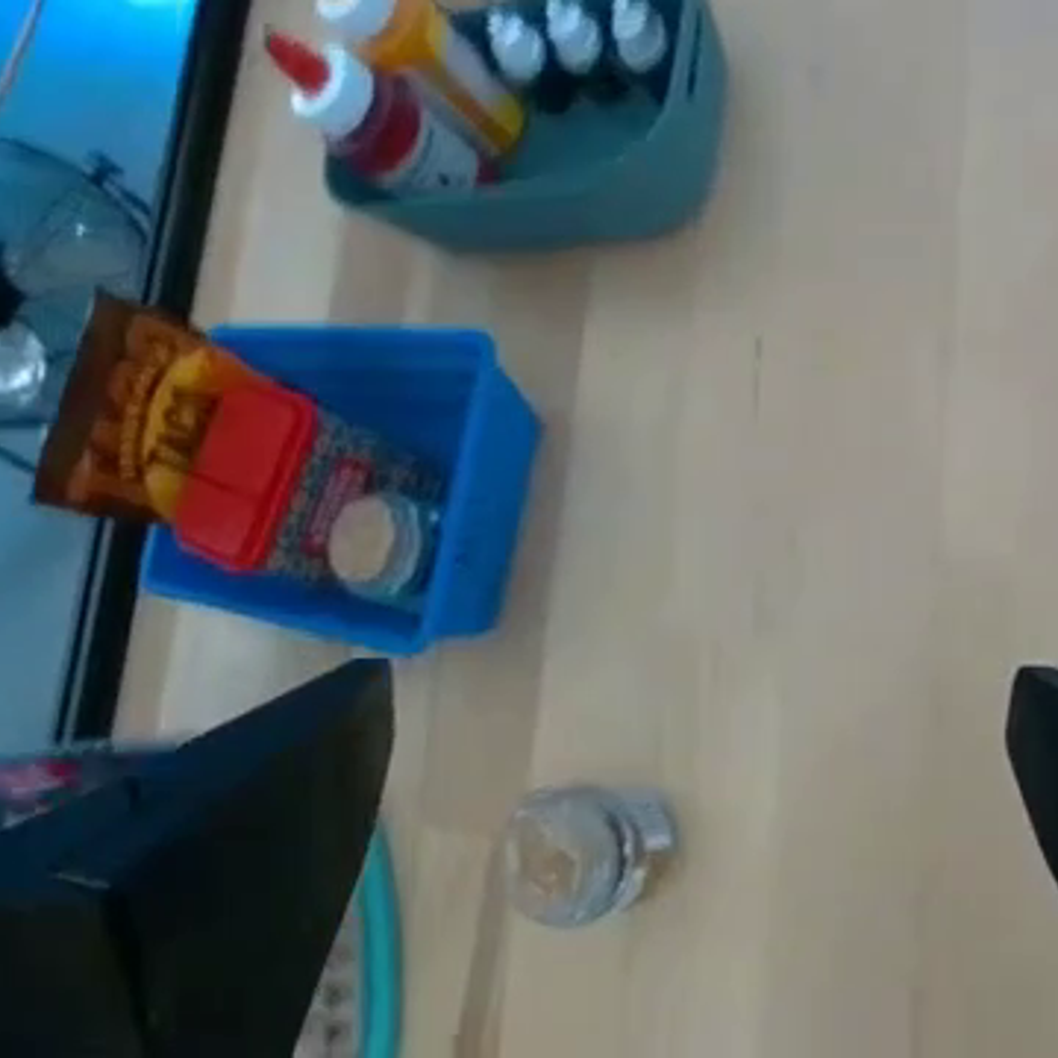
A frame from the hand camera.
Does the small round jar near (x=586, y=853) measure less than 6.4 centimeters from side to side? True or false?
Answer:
true
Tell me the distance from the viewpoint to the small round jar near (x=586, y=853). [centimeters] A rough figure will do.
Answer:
28 centimeters
